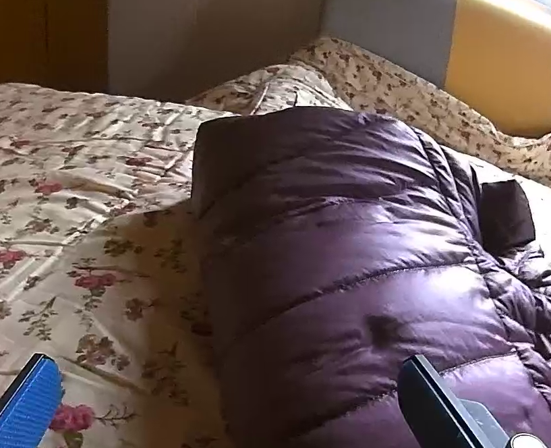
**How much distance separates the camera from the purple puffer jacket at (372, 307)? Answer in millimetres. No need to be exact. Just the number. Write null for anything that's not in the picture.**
183

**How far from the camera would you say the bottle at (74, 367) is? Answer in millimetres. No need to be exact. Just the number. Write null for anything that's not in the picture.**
null

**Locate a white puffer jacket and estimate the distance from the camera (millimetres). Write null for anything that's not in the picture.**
null

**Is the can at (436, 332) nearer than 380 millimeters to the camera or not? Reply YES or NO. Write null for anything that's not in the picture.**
null

